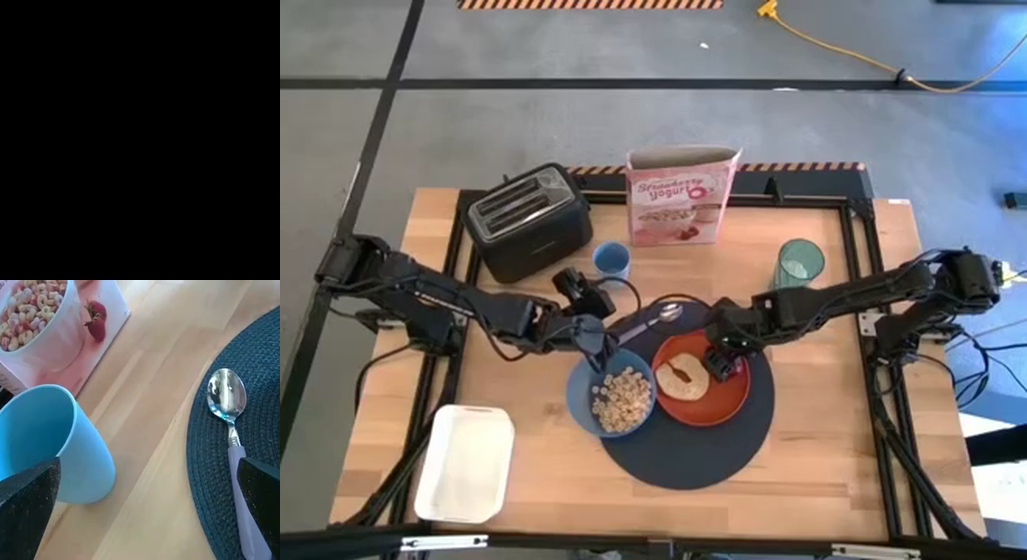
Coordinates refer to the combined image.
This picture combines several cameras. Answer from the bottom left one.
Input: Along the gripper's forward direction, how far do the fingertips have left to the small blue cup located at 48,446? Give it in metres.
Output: 0.103m from the fingertips.
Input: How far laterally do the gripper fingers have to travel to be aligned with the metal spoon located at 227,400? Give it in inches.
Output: I'd say 3.3in right.
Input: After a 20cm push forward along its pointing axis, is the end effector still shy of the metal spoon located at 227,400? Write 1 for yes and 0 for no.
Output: 0
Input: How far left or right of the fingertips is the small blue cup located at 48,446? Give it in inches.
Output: 3.0in left, approximately.
